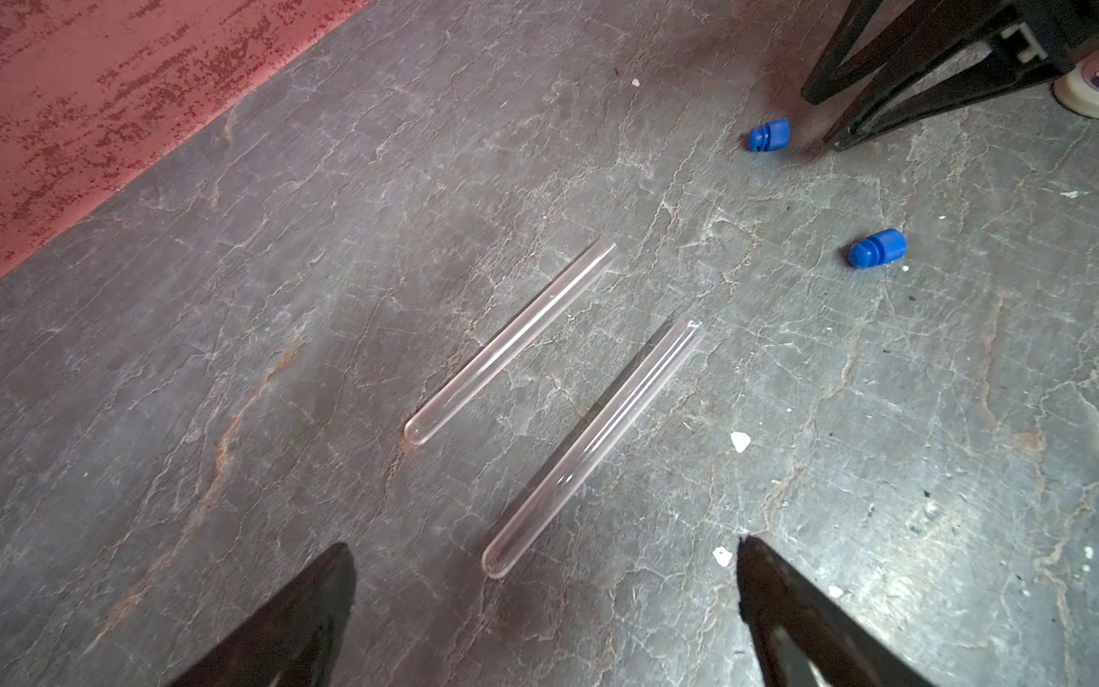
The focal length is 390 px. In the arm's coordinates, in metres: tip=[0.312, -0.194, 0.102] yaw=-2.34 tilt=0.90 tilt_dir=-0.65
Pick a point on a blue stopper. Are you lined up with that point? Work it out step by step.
Blue stopper: at (879, 249)
Going straight down, the gripper lands at: (579, 544)
Error right in the image ≈ 0.160 m
Error up in the image ≈ 0.127 m
Image right, in the arm's axes = (cos(yaw), sin(yaw)) = (cos(-2.34), sin(-2.34)) = (-0.696, -0.718)
Image up, in the arm's axes = (-sin(yaw), cos(yaw)) = (0.718, -0.696)
Move = error right × image right + error up × image up = 0.160 × (-0.696, -0.718) + 0.127 × (0.718, -0.696) = (-0.020, -0.203) m
New position = tip + move = (0.312, -0.194) + (-0.020, -0.203) = (0.292, -0.397) m
Distance to move = √((-0.020)² + (-0.203)²) = 0.204 m
Lined up (within 0.02 m)? 0.204 ≥ 0.02, so no
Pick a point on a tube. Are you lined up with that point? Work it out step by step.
Tube: at (661, 363)
Going straight down, the gripper lands at: (579, 544)
Error right in the image ≈ 0.047 m
Error up in the image ≈ 0.081 m
Image right, in the arm's axes = (cos(yaw), sin(yaw)) = (cos(-2.34), sin(-2.34)) = (-0.696, -0.718)
Image up, in the arm's axes = (-sin(yaw), cos(yaw)) = (0.718, -0.696)
Move = error right × image right + error up × image up = 0.047 × (-0.696, -0.718) + 0.081 × (0.718, -0.696) = (0.025, -0.090) m
New position = tip + move = (0.312, -0.194) + (0.025, -0.090) = (0.337, -0.284) m
Distance to move = √(0.025² + (-0.090)²) = 0.093 m
Lined up (within 0.02 m)? 0.093 ≥ 0.02, so no
